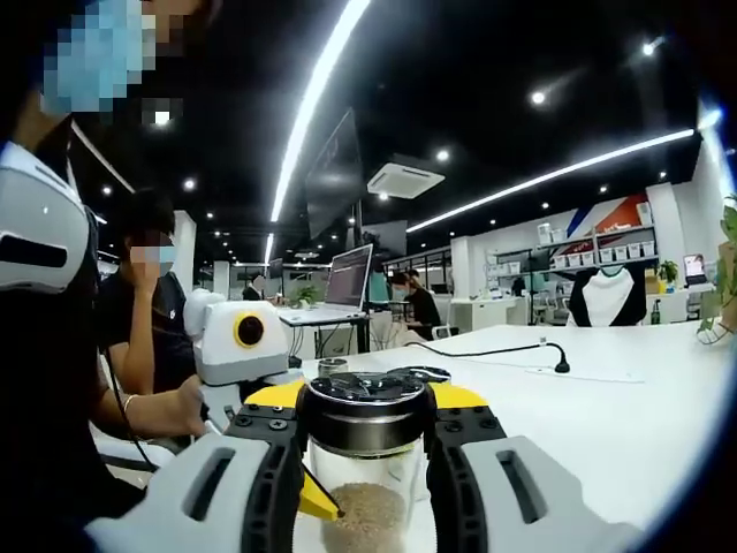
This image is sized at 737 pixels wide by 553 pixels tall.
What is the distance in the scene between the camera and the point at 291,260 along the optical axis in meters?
5.173

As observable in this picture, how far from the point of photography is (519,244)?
4668 mm

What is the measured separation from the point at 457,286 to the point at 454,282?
0.116m

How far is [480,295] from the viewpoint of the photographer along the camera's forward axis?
384.7cm

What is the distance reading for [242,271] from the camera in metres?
4.976

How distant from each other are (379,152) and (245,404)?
3.366 metres

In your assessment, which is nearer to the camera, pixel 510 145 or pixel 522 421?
pixel 522 421

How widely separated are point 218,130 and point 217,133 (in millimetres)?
55

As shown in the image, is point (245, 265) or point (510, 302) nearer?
point (510, 302)

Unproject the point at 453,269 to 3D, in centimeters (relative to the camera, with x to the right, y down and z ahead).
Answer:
(203.8, -16.1, 539.7)

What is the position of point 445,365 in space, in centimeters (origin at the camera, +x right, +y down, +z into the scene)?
(19.8, 22.3, 55.2)

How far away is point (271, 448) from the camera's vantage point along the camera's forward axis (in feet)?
0.172

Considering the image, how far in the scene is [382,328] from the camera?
2.169 meters

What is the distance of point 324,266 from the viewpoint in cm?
483.8

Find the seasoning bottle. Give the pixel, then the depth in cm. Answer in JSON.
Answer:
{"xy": [363, 461], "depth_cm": 7.7}

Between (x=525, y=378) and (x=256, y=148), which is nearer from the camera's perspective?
(x=525, y=378)

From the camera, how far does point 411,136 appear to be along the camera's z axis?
103.71 inches

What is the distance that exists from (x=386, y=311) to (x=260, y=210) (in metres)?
3.781
